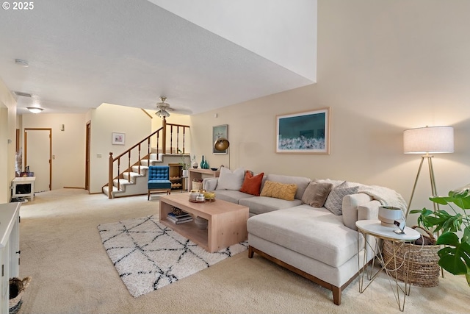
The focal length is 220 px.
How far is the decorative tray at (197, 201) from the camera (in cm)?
310.8
